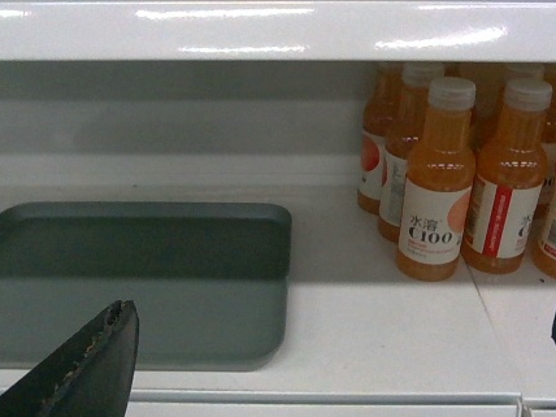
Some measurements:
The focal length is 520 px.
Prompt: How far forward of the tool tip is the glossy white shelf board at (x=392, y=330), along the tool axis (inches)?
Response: 10.4 in more.

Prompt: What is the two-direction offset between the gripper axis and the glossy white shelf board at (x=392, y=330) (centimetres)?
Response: Shift 7.0 cm to the right and 26.2 cm down.

